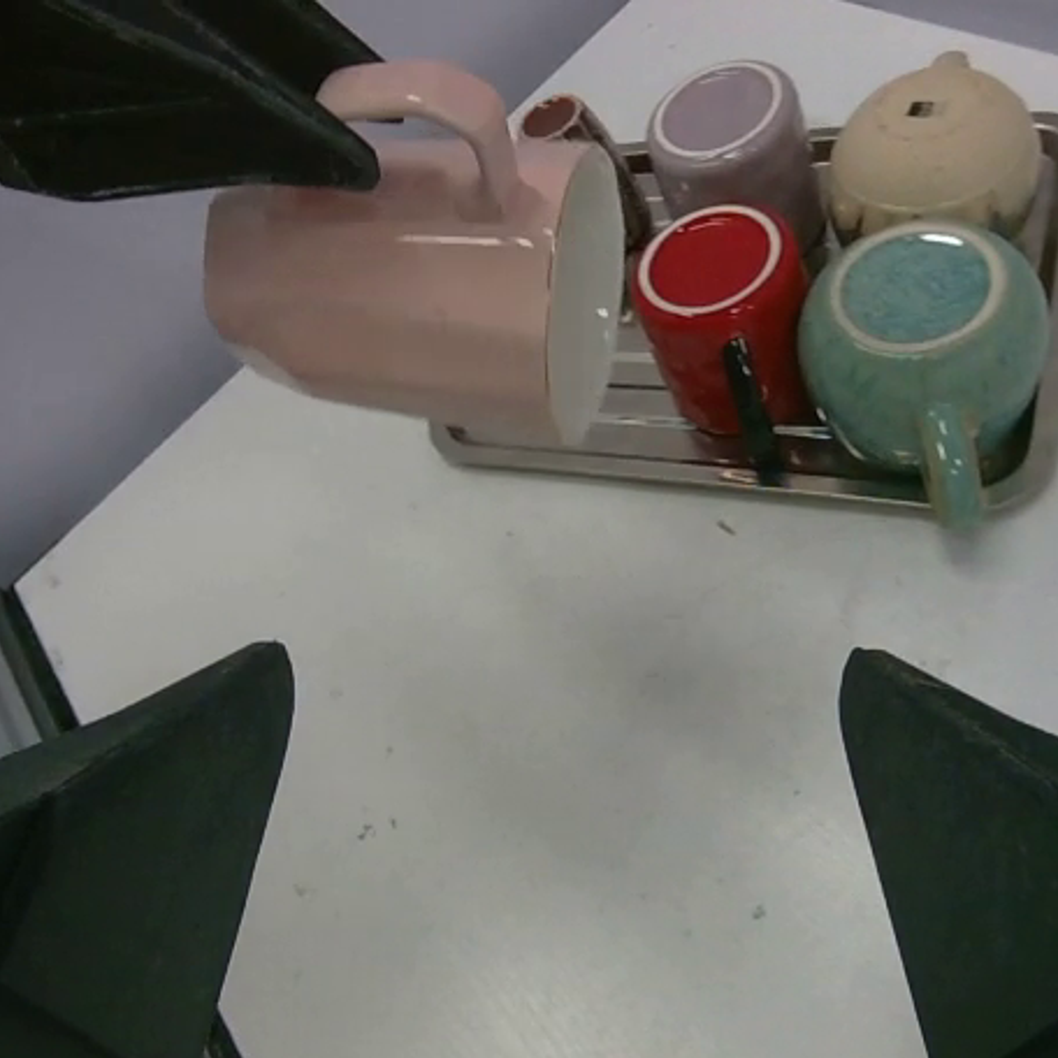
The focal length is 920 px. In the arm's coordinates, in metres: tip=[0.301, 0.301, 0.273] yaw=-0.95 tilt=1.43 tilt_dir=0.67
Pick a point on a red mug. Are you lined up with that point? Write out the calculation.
Red mug: pixel (720, 277)
Going straight down, the gripper lands at: (813, 927)
Error right in the picture ≈ 0.007 m (as if seen from straight overhead; perspective puts the point's pixel left of the landing spot)
Error up in the picture ≈ 0.270 m
Picture right, in the arm's axes = (cos(yaw), sin(yaw)) = (cos(-0.95), sin(-0.95)) = (0.582, -0.813)
Picture up, in the arm's axes = (-sin(yaw), cos(yaw)) = (0.813, 0.582)
Move = error right × picture right + error up × picture up = 0.007 × (0.582, -0.813) + 0.270 × (0.813, 0.582) = (0.224, 0.151) m
New position = tip + move = (0.301, 0.301) + (0.224, 0.151) = (0.525, 0.452) m
Length of the move = √(0.224² + 0.151²) = 0.270 m
Lined up (within 0.02 m)? 0.270 ≥ 0.02, so no
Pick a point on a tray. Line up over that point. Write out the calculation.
Tray: pixel (639, 439)
Going straight down, the gripper lands at: (813, 927)
Error right in the picture ≈ -0.061 m
Error up in the picture ≈ 0.257 m
Picture right, in the arm's axes = (cos(yaw), sin(yaw)) = (cos(-0.95), sin(-0.95)) = (0.582, -0.813)
Picture up, in the arm's axes = (-sin(yaw), cos(yaw)) = (0.813, 0.582)
Move = error right × picture right + error up × picture up = -0.061 × (0.582, -0.813) + 0.257 × (0.813, 0.582) = (0.173, 0.199) m
New position = tip + move = (0.301, 0.301) + (0.173, 0.199) = (0.474, 0.500) m
Length of the move = √(0.173² + 0.199²) = 0.264 m
Lined up before the move (within 0.02 m)? 0.264 ≥ 0.02, so no
